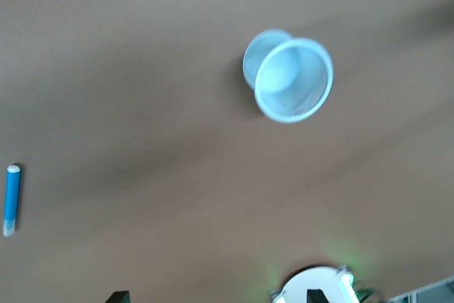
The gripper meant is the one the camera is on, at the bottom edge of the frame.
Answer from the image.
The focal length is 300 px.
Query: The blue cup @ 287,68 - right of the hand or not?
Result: Yep.
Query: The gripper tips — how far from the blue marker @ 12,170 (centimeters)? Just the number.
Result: 41.3
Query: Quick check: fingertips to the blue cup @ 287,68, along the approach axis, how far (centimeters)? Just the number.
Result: 26.9
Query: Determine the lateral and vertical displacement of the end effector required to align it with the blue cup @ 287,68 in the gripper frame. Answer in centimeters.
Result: right 8.0, up 19.0
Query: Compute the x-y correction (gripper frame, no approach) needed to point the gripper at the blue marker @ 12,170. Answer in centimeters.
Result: left 30.9, up 5.0
